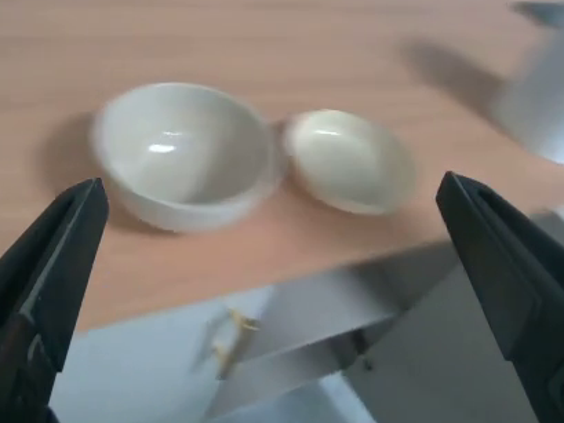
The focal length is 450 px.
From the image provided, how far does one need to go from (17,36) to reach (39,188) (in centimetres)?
23.6

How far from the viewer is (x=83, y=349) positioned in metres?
0.315

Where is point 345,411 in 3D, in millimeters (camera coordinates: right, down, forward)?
(156, 504, 1152)

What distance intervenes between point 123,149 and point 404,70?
508 millimetres

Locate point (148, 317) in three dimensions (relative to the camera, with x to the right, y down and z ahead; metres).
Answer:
(-0.090, 0.071, 0.293)

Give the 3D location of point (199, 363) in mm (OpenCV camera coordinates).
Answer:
(-90, 162, 474)

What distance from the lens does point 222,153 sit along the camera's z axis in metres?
0.386

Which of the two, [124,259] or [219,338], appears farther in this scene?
[219,338]

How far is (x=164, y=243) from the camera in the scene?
1.096 ft

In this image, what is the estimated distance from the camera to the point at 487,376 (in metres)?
0.728

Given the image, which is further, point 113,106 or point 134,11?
point 134,11

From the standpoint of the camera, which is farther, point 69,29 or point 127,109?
point 69,29

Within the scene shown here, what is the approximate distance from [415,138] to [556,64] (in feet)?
0.648

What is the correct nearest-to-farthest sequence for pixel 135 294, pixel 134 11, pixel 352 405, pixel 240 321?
pixel 135 294, pixel 240 321, pixel 134 11, pixel 352 405

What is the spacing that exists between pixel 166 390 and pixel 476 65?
2.372ft

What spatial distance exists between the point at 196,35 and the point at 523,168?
1.495ft

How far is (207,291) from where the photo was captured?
319mm

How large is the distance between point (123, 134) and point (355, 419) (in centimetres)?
104.3

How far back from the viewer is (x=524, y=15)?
3.509 feet

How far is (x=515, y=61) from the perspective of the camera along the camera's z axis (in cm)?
86.8

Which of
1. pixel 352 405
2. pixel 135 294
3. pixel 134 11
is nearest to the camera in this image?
pixel 135 294

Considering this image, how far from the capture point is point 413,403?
34.55 inches

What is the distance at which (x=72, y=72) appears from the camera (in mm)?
447
